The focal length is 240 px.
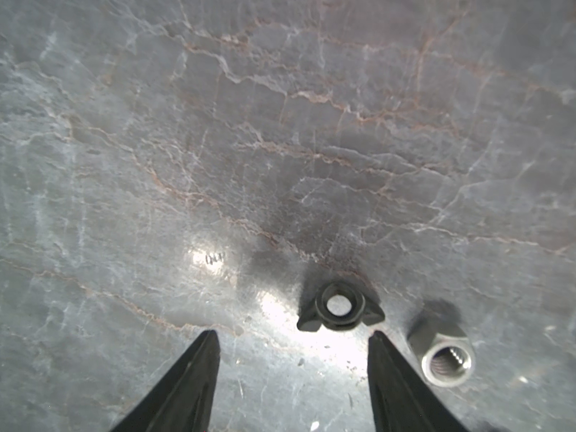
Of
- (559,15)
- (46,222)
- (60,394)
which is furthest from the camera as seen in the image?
(60,394)

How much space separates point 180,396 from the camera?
0.068 m

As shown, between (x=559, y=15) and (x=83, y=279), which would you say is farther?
(x=83, y=279)

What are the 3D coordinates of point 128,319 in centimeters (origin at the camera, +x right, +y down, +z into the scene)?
(-8.0, 4.8, 12.3)

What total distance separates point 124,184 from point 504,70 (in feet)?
0.540

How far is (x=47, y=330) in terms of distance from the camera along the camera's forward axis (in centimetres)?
12.6

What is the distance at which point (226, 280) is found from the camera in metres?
0.116

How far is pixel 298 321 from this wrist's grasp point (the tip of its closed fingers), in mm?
22

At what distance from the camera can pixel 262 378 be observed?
0.416 feet

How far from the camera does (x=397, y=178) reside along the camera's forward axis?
0.339 feet

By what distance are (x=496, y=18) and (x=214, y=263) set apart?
0.148 m

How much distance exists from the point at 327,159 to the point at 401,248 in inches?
1.99

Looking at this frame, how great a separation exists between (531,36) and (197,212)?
0.150 m

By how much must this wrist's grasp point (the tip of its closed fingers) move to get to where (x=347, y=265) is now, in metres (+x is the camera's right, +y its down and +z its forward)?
(0.027, -0.027, 0.016)

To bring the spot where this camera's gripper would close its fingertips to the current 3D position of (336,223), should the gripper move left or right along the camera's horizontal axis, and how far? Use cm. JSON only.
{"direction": "right", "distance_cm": 2.1}

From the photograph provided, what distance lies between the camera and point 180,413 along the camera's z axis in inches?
2.72

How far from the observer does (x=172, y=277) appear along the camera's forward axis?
0.385 feet

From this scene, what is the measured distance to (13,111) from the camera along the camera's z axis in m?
0.104

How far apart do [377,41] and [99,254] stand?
151mm

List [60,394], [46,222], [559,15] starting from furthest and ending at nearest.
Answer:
[60,394] → [46,222] → [559,15]

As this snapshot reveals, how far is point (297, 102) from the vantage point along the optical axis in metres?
0.099

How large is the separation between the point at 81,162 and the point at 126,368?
0.100 meters

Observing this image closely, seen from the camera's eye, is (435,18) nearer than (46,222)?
Yes

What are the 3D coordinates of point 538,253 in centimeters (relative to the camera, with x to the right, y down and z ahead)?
(11.2, 1.6, 10.7)

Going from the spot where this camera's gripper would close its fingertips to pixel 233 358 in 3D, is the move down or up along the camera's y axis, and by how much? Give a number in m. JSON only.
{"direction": "down", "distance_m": 0.020}

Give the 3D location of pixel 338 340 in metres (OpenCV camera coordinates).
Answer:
(0.025, 0.057, 0.120)
